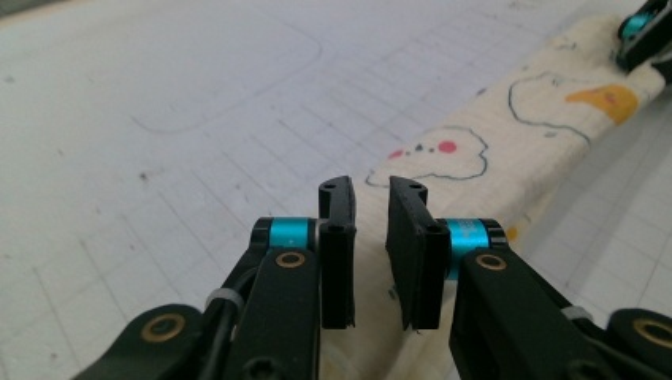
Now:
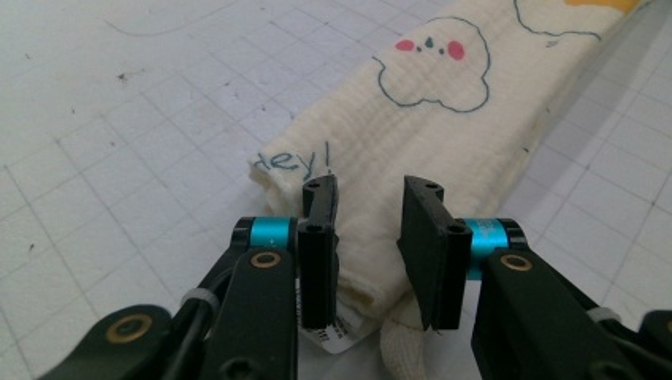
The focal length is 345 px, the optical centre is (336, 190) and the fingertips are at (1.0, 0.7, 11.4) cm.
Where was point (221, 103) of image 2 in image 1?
[231, 207]
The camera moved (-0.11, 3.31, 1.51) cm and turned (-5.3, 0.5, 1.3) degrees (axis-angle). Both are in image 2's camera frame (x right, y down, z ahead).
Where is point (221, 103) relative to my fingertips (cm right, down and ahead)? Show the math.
Match in image 1: (231, 207)
Lens distortion: small
With the camera's turn undone = (231, 207) rotated by (5.3, -0.5, -1.3) degrees = (228, 177)
Shift in y = 177 - 103 = 74 px
Pixels from centre = 177 - 190 = -13 px
Depth = (focal length · move down - pixels from centre · move ahead) / shift = (345 · 3.31 - (-13) · 1.51) / 74 = (1141.95 - (-19.63)) / 74 = 1161.58 / 74 = 15.7 cm
Right of the camera = (x - centre x) · depth / focal length = (221 - 336) · 15.7 / 345 = -5.2 cm
Down from the camera = (y - centre y) · depth / focal length = (103 - 190) · 15.7 / 345 = -4.0 cm
From the fingertips = (right, down, depth) - fingertips = (-5.2, -4.0, 15.7) - (1.0, 0.7, 11.4) = (-6.2, -4.7, 4.3) cm
If I closed now, would that point be between the fingertips? no
